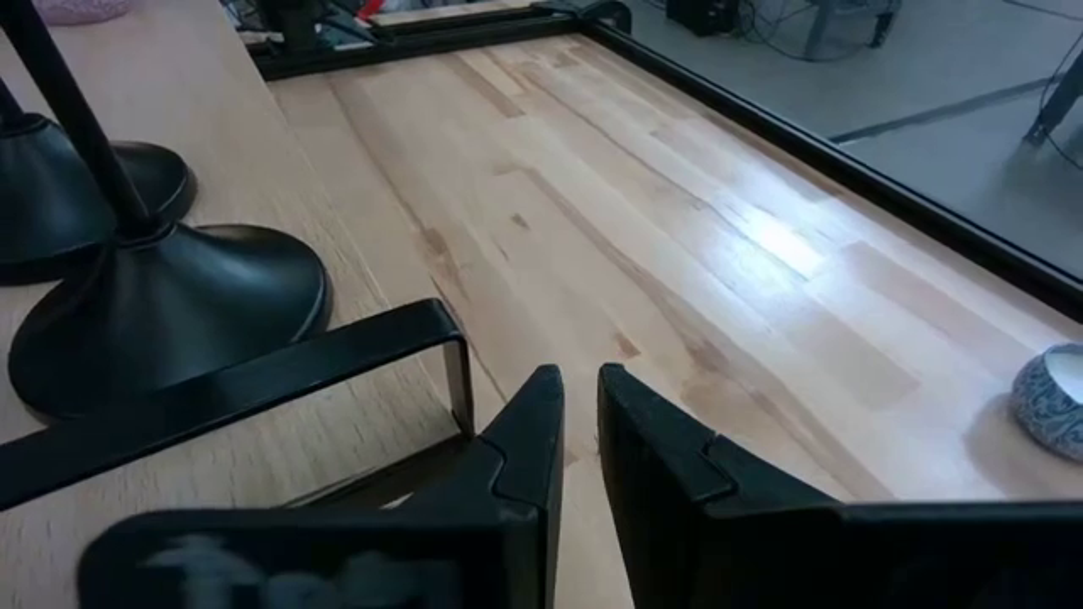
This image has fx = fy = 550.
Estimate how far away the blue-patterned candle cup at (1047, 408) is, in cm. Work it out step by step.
Real size ≈ 4.9 cm
Opposite edges: (1047, 351), (1047, 445)
Apparent size = 445 - 351 = 94 px
Depth = focal length · real size / apparent size = 550 · 4.9 / 94 = 28.7 cm
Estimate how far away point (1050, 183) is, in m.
2.169
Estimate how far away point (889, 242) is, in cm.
41.8
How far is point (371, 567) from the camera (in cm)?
3.4
